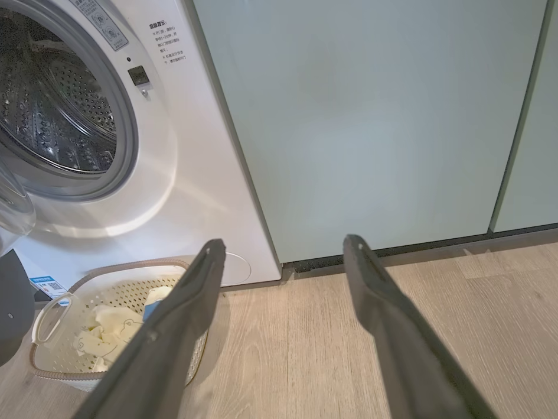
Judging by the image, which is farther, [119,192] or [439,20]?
[119,192]

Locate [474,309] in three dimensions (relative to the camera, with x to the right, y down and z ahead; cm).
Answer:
(36.8, 18.8, 53.1)

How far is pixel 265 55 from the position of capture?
36.8 cm

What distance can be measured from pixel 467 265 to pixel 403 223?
207 mm

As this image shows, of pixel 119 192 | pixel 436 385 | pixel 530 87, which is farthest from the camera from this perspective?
pixel 119 192

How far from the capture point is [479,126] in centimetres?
41.8

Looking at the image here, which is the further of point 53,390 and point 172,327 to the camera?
point 53,390

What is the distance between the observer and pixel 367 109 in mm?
407

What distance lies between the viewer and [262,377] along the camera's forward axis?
52.5 cm

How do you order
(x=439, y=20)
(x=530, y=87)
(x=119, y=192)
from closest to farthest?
(x=439, y=20)
(x=530, y=87)
(x=119, y=192)

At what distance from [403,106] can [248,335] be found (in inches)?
20.05

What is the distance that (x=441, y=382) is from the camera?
57 mm

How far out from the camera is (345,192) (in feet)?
1.634

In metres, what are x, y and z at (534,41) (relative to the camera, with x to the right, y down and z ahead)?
(0.326, -0.215, 0.346)

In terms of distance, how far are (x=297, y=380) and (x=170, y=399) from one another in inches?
19.99

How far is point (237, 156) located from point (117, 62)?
207 mm

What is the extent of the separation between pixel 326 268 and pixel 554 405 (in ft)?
1.437

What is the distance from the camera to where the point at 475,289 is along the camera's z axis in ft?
1.843

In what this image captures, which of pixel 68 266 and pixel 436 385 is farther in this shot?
pixel 68 266

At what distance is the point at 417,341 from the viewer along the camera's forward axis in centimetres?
6.6

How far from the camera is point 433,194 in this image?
496 millimetres

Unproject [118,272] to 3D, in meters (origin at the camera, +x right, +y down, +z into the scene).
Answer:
(-0.347, 0.138, 0.635)

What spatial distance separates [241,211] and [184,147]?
15.0 cm
